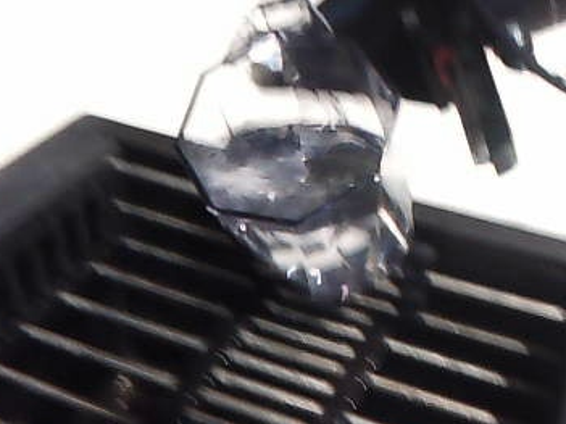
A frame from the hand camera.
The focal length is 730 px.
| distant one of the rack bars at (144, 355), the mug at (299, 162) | The rack bars. |
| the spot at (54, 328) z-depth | 45.1 centimeters. |
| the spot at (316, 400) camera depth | 39.8 centimeters. |
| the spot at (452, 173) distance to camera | 47.0 centimeters. |
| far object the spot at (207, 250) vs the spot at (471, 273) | The spot at (207, 250). |
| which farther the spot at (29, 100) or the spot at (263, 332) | The spot at (29, 100). |
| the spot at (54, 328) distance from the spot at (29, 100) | 17.5 centimeters. |
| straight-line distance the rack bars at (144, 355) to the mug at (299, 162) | 21.9 centimeters. |
